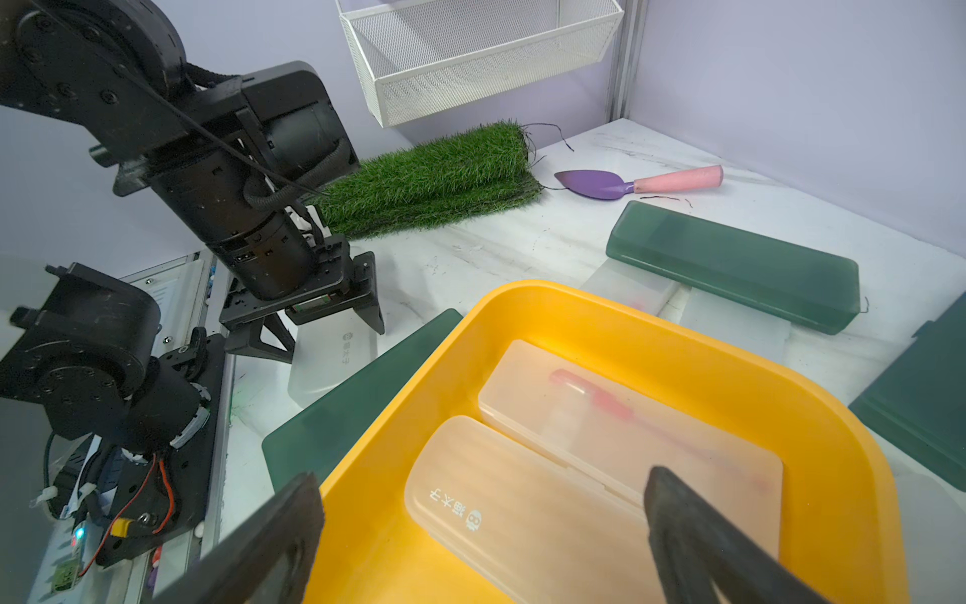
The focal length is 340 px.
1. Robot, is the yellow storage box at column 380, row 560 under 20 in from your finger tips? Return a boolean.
True
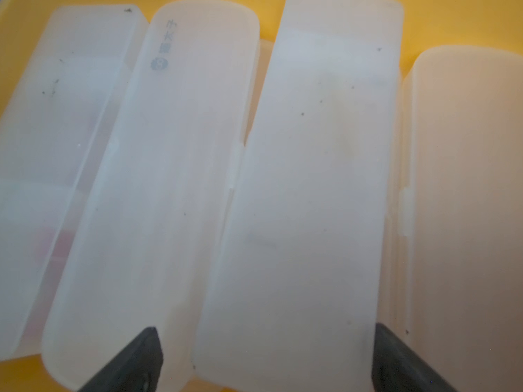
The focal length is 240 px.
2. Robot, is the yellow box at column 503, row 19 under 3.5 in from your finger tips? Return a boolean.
False
